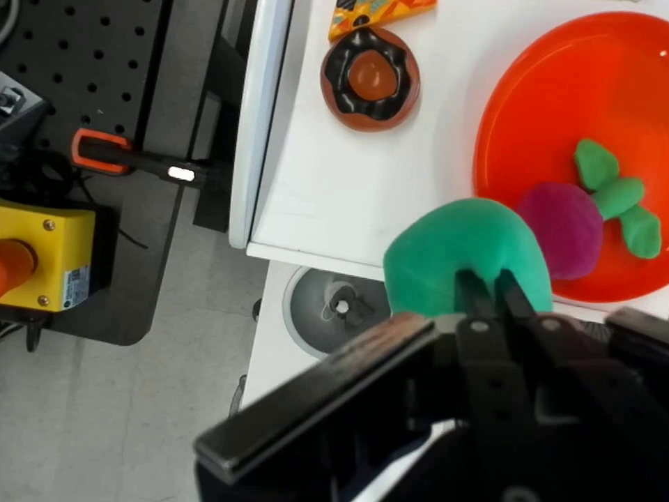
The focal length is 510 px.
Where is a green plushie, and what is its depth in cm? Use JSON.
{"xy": [473, 236], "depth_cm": 17.4}
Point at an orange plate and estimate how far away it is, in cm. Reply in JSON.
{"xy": [619, 82], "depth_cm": 33.4}
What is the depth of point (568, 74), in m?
0.328
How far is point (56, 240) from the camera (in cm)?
35.8
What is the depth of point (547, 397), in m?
0.117
